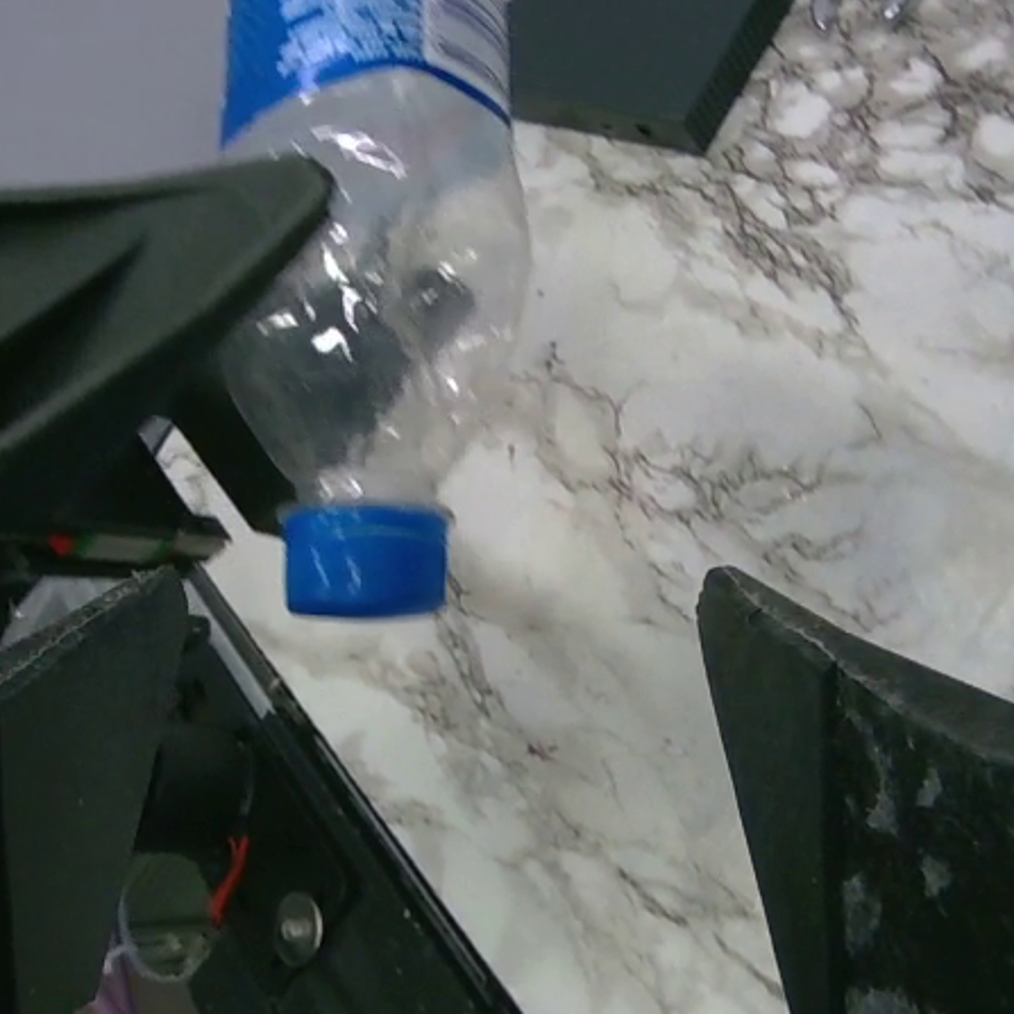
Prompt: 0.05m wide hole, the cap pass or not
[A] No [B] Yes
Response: B

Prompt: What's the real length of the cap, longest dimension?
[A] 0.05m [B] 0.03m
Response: B

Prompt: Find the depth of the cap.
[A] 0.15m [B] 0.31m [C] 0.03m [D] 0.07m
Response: A

